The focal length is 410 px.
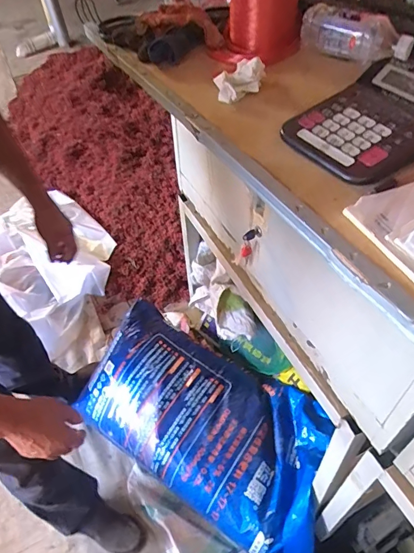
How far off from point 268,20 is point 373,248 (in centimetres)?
43.6

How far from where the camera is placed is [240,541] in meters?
1.015

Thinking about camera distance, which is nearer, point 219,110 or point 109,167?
point 219,110

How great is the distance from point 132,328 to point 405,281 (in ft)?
3.349

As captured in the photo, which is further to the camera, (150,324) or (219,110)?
(150,324)

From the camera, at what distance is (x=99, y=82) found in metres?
2.391

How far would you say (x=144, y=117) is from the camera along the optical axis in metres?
2.291

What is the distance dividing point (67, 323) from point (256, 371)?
782mm

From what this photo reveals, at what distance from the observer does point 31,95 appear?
8.077 feet

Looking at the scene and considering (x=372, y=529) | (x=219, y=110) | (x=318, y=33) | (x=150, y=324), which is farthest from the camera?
(x=150, y=324)

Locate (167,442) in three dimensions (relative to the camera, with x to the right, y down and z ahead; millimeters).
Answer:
(-111, 464, 1119)

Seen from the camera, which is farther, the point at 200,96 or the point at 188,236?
the point at 188,236

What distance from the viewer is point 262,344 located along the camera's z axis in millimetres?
1222

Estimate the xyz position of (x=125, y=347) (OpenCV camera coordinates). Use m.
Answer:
(-0.251, 0.221, 1.255)

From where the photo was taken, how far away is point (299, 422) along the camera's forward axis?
1.094 metres

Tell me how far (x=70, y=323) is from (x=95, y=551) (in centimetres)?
78.8

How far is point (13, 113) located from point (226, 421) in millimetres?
2321

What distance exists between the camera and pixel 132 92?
2.497m

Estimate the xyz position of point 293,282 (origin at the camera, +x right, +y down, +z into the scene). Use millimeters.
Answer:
(161, 13, 756)

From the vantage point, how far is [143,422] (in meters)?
1.144

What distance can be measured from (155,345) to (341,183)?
92.4 centimetres

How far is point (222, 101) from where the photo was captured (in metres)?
0.550

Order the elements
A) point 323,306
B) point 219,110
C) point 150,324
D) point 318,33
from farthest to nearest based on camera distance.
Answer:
1. point 150,324
2. point 323,306
3. point 318,33
4. point 219,110
